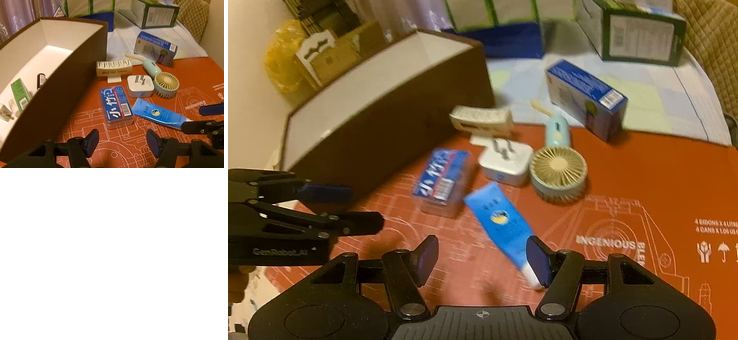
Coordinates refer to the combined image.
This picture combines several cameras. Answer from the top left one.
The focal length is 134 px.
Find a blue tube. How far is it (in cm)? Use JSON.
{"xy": [157, 115], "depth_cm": 27.0}
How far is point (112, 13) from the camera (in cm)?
40.6
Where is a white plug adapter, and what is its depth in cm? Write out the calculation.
Pixel: (139, 87)
Edges: (127, 86), (153, 85)
Size in the image = √((153 - 127)² + (86 - 85)²) = 26 px
Actual size ≈ 6.0 cm
Distance = focal length × actual size / size in the image = 134 × 6.0 / 26 = 30.9 cm
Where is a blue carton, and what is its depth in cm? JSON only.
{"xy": [155, 47], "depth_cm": 34.6}
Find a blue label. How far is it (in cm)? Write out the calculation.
Pixel: (116, 107)
Edges: (103, 105), (127, 99)
Size in the image = √((127 - 103)² + (105 - 99)²) = 25 px
Actual size ≈ 4.9 cm
Distance = focal length × actual size / size in the image = 134 × 4.9 / 25 = 26.3 cm
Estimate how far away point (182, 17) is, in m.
0.686
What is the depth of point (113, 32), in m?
0.468
